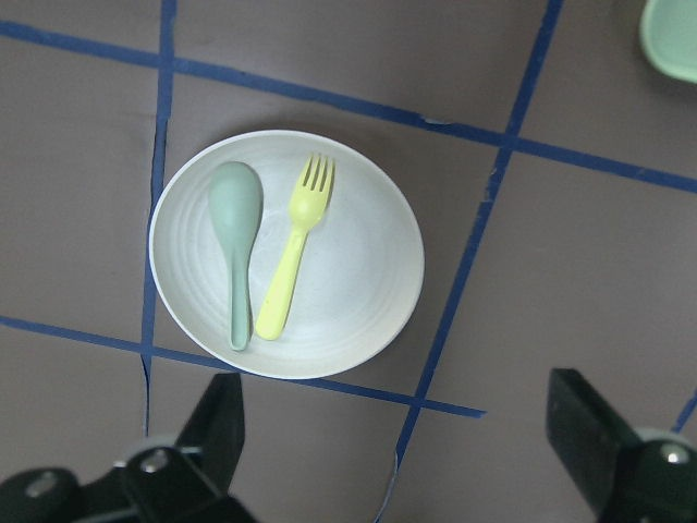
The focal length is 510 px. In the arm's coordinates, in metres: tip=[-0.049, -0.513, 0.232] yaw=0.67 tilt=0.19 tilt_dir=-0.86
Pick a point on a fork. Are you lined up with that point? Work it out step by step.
Fork: at (313, 185)
Going straight down, the gripper lands at: (376, 190)
Error right in the image ≈ -0.045 m
Error up in the image ≈ 0.005 m
Image right, in the arm's axes = (cos(yaw), sin(yaw)) = (cos(0.67), sin(0.67)) = (0.784, 0.621)
Image up, in the arm's axes = (-sin(yaw), cos(yaw)) = (-0.621, 0.784)
Move = error right × image right + error up × image up = -0.045 × (0.784, 0.621) + 0.005 × (-0.621, 0.784) = (-0.038, -0.024) m
Goal = tip + move = (-0.049, -0.513) + (-0.038, -0.024) = (-0.087, -0.537) m
Length of the move = √((-0.038)² + (-0.024)²) = 0.045 m
Lined up (within 0.02 m)? 0.045 ≥ 0.02, so no
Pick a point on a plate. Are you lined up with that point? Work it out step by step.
Plate: at (362, 266)
Going straight down, the gripper lands at: (376, 190)
Error right in the image ≈ -0.012 m
Error up in the image ≈ -0.063 m
Image right, in the arm's axes = (cos(yaw), sin(yaw)) = (cos(0.67), sin(0.67)) = (0.784, 0.621)
Image up, in the arm's axes = (-sin(yaw), cos(yaw)) = (-0.621, 0.784)
Move = error right × image right + error up × image up = -0.012 × (0.784, 0.621) + (-0.063) × (-0.621, 0.784) = (0.030, -0.057) m
Goal = tip + move = (-0.049, -0.513) + (0.030, -0.057) = (-0.019, -0.570) m
Length of the move = √(0.030² + (-0.057)²) = 0.064 m
Lined up (within 0.02 m)? 0.064 ≥ 0.02, so no
